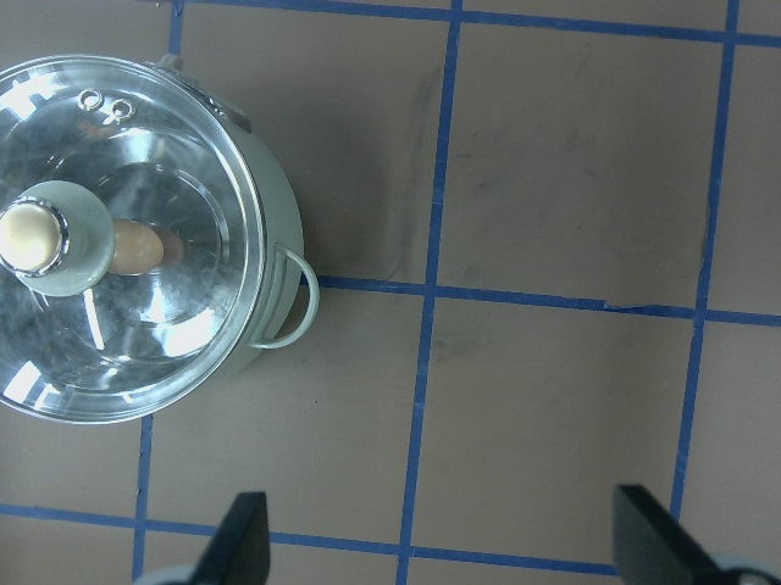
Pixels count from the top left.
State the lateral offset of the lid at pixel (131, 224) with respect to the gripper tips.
209 millimetres left.

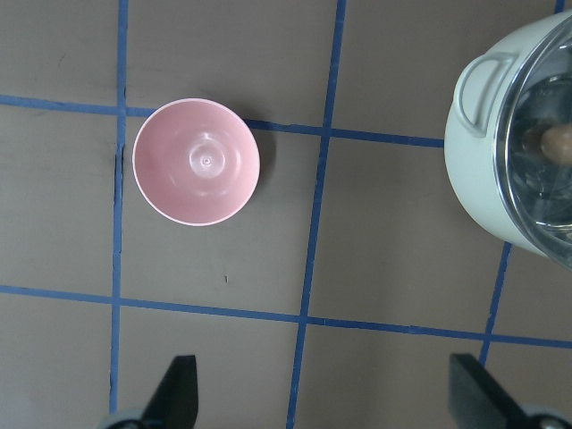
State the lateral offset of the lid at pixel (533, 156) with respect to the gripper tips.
248 millimetres right.

